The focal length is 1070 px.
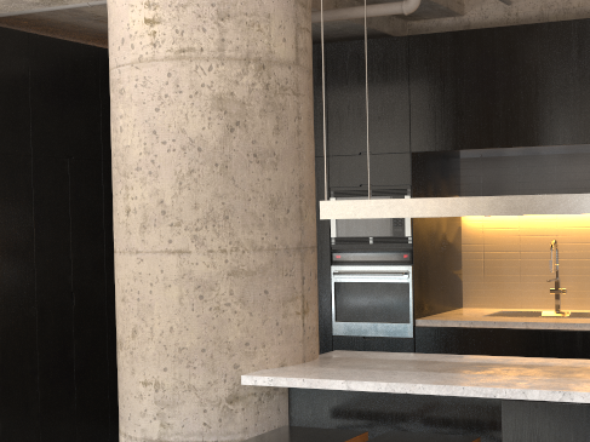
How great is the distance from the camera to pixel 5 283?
7349 mm

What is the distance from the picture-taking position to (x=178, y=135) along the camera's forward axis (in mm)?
5384

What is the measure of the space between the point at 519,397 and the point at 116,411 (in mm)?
4456

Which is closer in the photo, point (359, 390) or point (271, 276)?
point (359, 390)

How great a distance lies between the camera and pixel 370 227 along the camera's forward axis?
7953mm

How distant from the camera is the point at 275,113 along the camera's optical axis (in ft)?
18.0

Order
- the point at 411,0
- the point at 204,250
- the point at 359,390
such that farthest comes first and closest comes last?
1. the point at 411,0
2. the point at 204,250
3. the point at 359,390

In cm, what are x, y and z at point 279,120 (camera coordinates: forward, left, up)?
(551, 8, 51)

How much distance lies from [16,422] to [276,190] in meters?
3.02

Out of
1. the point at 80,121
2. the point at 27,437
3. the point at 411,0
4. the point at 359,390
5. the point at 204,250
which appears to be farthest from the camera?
the point at 80,121

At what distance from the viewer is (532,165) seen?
27.4ft

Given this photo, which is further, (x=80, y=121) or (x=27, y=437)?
(x=80, y=121)

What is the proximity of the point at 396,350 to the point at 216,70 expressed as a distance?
3.21 meters

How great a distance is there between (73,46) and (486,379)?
445 centimetres

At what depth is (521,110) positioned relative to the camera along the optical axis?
7.36 meters

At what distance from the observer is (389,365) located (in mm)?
5442

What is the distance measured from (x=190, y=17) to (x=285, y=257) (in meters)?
1.28

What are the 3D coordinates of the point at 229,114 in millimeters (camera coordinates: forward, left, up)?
(5379, 318, 526)

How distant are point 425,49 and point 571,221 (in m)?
1.80

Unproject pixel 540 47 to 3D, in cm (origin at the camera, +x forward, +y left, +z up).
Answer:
(729, -169, 119)

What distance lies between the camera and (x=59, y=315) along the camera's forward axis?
25.6ft

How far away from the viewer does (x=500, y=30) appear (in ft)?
24.4

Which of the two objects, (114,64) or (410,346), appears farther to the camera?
(410,346)
